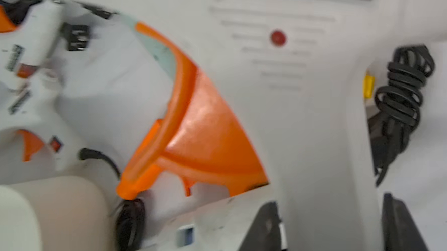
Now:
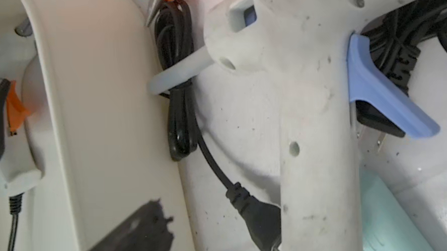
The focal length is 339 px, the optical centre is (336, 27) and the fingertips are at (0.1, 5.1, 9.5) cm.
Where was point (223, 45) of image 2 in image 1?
out of view
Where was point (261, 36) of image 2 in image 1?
out of view
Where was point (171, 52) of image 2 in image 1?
[126, 240]
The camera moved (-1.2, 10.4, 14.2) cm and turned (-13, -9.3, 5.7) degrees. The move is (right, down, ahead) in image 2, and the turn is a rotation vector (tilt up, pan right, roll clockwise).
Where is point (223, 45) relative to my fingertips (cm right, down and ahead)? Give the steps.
In image 1: out of view, so can't triangulate
Depth ~ 16.8 cm
Right of the camera = (x - centre x) * depth / focal length = (223 - 336) * 16.8 / 339 = -5.6 cm
Down from the camera = (y - centre y) * depth / focal length = (45 - 27) * 16.8 / 339 = 0.9 cm
From the fingertips = (right, down, depth) - fingertips = (-5.6, 0.9, 16.8) - (0.1, 5.1, 9.5) = (-5.7, -4.2, 7.3) cm
Between the fingers? no
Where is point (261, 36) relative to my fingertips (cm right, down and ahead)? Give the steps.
In image 1: out of view, so can't triangulate
Depth ~ 15.3 cm
Right of the camera = (x - centre x) * depth / focal length = (261 - 336) * 15.3 / 339 = -3.4 cm
Down from the camera = (y - centre y) * depth / focal length = (36 - 27) * 15.3 / 339 = 0.4 cm
From the fingertips = (right, down, depth) - fingertips = (-3.4, 0.4, 15.3) - (0.1, 5.1, 9.5) = (-3.5, -4.7, 5.8) cm
Between the fingers? no
